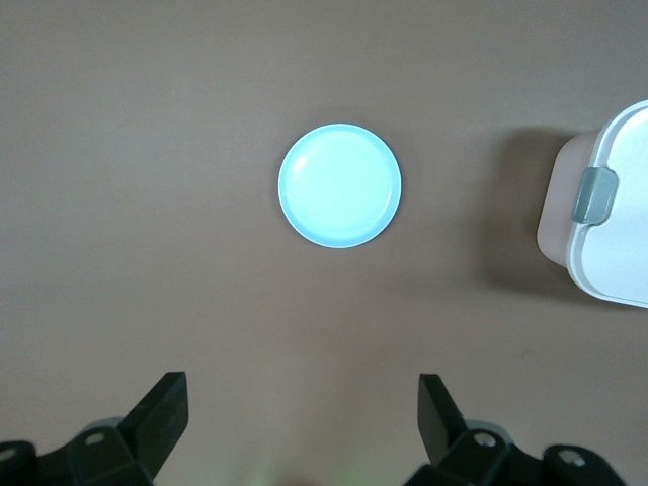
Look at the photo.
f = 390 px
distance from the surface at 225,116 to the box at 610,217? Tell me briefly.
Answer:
I'd say 21.0 in.
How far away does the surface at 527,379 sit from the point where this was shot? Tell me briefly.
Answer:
Its depth is about 25.9 in.
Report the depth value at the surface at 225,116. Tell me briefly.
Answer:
The depth is 23.6 in.
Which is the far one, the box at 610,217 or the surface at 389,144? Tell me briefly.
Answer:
The surface at 389,144.
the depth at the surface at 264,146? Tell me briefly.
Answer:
Roughly 23.8 in from the viewpoint.
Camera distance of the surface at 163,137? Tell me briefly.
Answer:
23.9 in.
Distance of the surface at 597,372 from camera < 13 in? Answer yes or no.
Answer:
No
